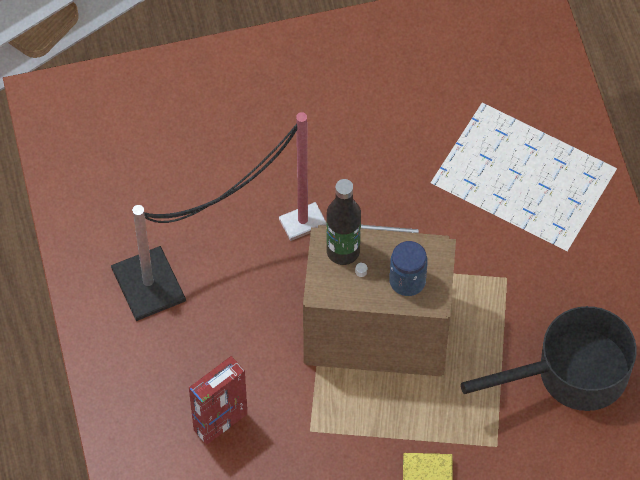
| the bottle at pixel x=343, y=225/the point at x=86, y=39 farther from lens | point at x=86, y=39 |
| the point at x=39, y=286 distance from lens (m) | 5.2 |
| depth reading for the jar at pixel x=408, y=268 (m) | 4.1 |
